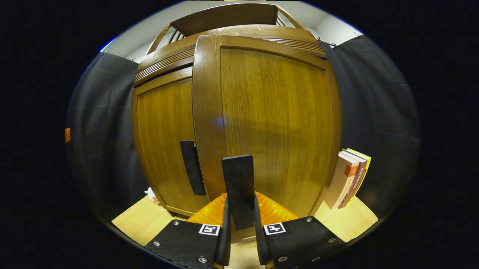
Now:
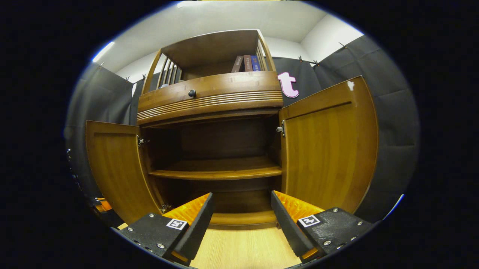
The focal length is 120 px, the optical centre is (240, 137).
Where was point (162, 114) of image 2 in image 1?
[164, 67]
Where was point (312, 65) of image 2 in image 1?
[331, 47]
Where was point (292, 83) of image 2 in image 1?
hidden
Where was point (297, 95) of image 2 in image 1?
hidden
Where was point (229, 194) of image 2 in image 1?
hidden
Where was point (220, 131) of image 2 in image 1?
hidden
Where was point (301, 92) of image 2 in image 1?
hidden
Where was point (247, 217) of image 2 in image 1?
hidden
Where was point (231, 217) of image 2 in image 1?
hidden
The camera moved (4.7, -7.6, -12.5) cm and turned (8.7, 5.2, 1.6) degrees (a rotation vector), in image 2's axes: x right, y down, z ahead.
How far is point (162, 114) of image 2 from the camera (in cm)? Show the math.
Match in image 1: (164, 67)
Lens distortion: too large to triangulate
Estimated depth: about 34.6 cm
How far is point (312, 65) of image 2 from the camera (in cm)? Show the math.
Match in image 1: (331, 47)
Lens distortion: too large to triangulate
Estimated depth: about 103.6 cm
